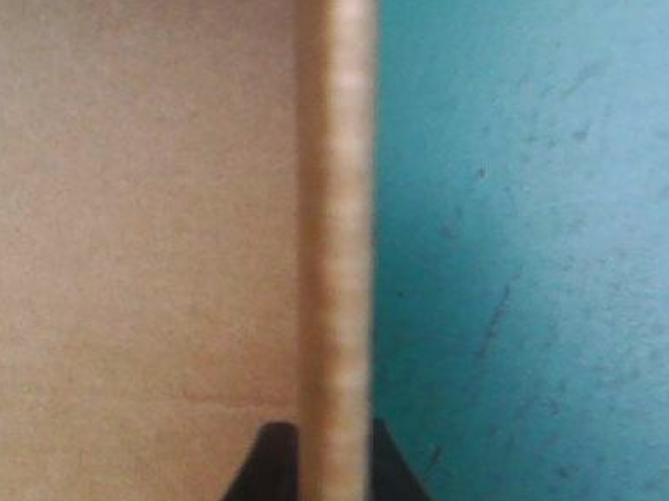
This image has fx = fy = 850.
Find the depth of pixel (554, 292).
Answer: Approximately 26.7 cm.
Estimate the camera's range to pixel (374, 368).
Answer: Approximately 27.6 cm.
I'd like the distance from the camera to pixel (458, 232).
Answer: Approximately 27.8 cm.
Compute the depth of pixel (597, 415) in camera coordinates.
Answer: Approximately 25.7 cm.
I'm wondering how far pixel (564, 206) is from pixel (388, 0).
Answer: Approximately 9.5 cm.
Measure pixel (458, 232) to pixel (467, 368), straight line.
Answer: Approximately 4.4 cm.
